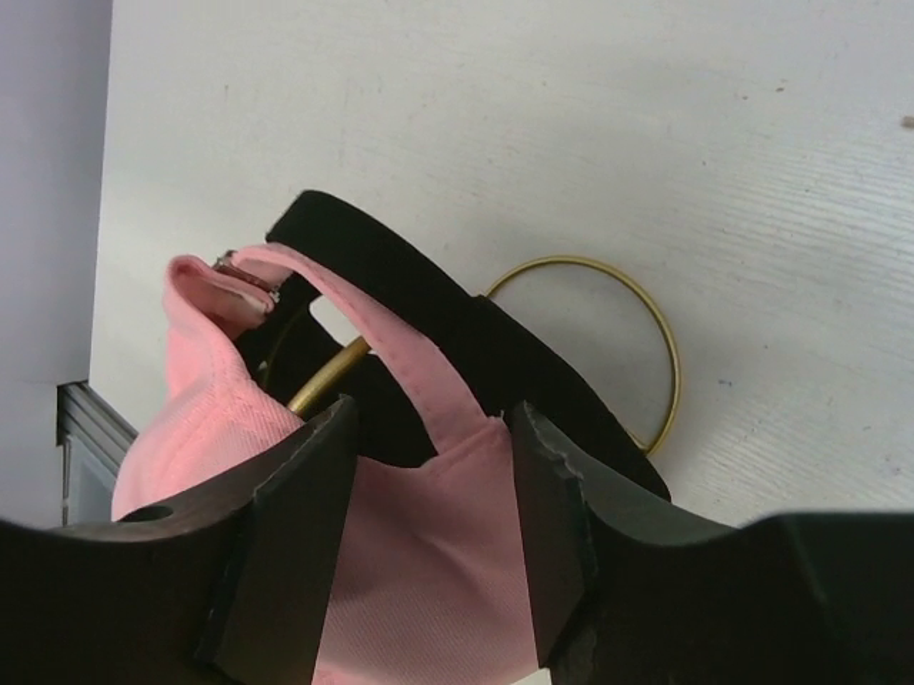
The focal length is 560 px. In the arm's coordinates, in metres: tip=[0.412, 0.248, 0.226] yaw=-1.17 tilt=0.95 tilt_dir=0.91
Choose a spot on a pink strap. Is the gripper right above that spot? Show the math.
Pink strap: pixel (452, 414)
Going straight down, the gripper lands at: (433, 413)
Offset right in the picture: about 0.011 m
Offset up in the picture: about 0.002 m
Picture right, in the arm's axes = (cos(yaw), sin(yaw)) = (cos(-1.17), sin(-1.17)) = (0.390, -0.921)
Picture up, in the arm's axes = (-sin(yaw), cos(yaw)) = (0.921, 0.390)
Move = offset right * picture right + offset up * picture up = 0.011 * (0.390, -0.921) + 0.002 * (0.921, 0.390) = (0.006, -0.009) m
New position = tip + move = (0.412, 0.248) + (0.006, -0.009) = (0.418, 0.239) m
Distance to move = sqrt(0.006^2 + (-0.009)^2) = 0.011 m
Lined up (within 0.02 m)? 0.011 < 0.02, so yes
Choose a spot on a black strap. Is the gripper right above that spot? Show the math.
Black strap: pixel (410, 284)
Going straight down, the gripper lands at: (433, 413)
Offset right in the picture: about -0.002 m
Offset up in the picture: about 0.034 m
Picture right, in the arm's axes = (cos(yaw), sin(yaw)) = (cos(-1.17), sin(-1.17)) = (0.390, -0.921)
Picture up, in the arm's axes = (-sin(yaw), cos(yaw)) = (0.921, 0.390)
Move = offset right * picture right + offset up * picture up = -0.002 * (0.390, -0.921) + 0.034 * (0.921, 0.390) = (0.031, 0.015) m
New position = tip + move = (0.412, 0.248) + (0.031, 0.015) = (0.443, 0.263) m
Distance to move = sqrt(0.031^2 + 0.015^2) = 0.034 m
Lined up (within 0.02 m)? 0.034 >= 0.02, so no
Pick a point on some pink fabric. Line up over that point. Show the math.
Pink fabric: pixel (430, 605)
Going straight down, the gripper lands at: (433, 413)
Offset right in the picture: about 0.010 m
Offset up in the picture: about -0.045 m
Picture right, in the arm's axes = (cos(yaw), sin(yaw)) = (cos(-1.17), sin(-1.17)) = (0.390, -0.921)
Picture up, in the arm's axes = (-sin(yaw), cos(yaw)) = (0.921, 0.390)
Move = offset right * picture right + offset up * picture up = 0.010 * (0.390, -0.921) + (-0.045) * (0.921, 0.390) = (-0.038, -0.027) m
New position = tip + move = (0.412, 0.248) + (-0.038, -0.027) = (0.374, 0.221) m
Distance to move = sqrt((-0.038)^2 + (-0.027)^2) = 0.047 m
Lined up to begin with (within 0.02 m)? 0.047 >= 0.02, so no
